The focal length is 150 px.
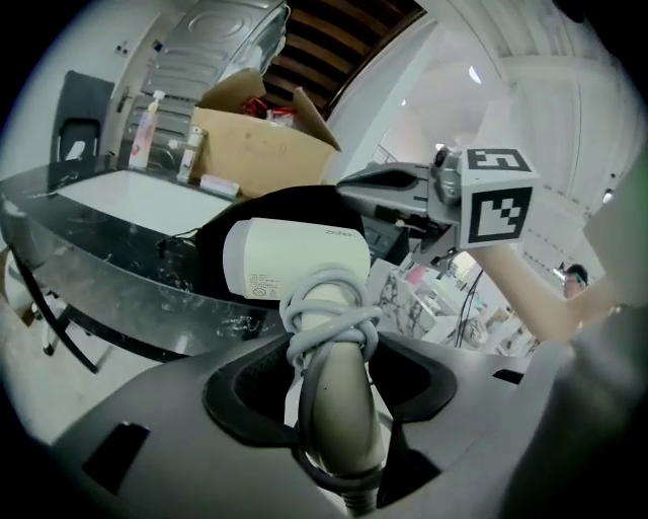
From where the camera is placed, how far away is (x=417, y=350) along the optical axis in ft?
0.193

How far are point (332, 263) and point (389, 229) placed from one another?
1.150 metres

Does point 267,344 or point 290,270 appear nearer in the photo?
point 267,344

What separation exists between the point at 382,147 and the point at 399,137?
74.3 cm

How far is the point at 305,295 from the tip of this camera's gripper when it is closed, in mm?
40

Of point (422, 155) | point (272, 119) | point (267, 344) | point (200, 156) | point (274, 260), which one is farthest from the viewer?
point (422, 155)

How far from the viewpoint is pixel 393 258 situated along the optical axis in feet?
4.336

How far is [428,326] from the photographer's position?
49.2 centimetres

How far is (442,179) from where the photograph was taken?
115 millimetres

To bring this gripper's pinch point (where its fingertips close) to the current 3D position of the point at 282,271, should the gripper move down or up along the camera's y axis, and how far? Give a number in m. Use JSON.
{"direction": "up", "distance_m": 0.045}

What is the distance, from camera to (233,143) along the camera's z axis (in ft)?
1.271

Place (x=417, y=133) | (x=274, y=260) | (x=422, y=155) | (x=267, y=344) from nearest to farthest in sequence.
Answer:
(x=267, y=344), (x=274, y=260), (x=417, y=133), (x=422, y=155)

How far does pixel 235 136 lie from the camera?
1.230ft

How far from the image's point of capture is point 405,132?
3.881 m

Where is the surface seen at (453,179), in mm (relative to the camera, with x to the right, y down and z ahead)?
(118, -74, 111)

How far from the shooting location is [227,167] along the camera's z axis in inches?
17.02

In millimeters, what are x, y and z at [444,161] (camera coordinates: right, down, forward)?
(114, -94, 112)

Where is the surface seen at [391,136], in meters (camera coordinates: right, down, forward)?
(2.132, -4.062, 4.082)

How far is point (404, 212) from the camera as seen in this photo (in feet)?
0.436

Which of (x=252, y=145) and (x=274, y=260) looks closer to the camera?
(x=274, y=260)

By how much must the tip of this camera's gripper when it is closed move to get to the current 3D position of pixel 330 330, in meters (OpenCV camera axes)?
(-0.006, -0.017, -0.038)

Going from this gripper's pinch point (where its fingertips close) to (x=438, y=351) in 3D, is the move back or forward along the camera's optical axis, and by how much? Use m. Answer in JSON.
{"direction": "back", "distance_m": 0.056}

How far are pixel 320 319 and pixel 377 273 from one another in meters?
0.771

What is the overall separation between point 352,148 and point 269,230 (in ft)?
2.918

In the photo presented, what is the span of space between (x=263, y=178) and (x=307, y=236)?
20.18 inches

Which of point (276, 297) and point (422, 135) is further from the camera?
point (422, 135)

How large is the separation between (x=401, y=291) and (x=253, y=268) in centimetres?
68.5
